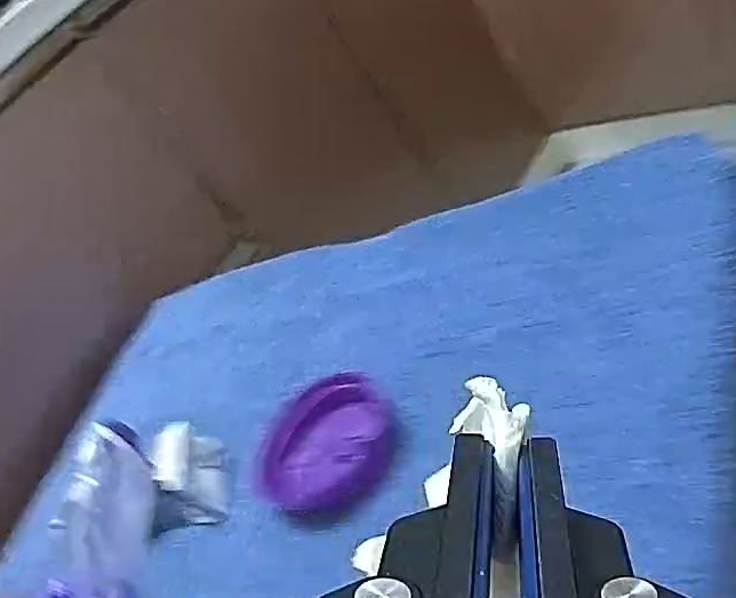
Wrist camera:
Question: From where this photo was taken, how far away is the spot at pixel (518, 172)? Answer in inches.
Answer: 48.8

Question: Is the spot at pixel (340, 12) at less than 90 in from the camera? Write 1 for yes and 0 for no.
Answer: 1

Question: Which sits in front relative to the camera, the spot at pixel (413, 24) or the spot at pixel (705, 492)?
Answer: spot at pixel (705, 492)

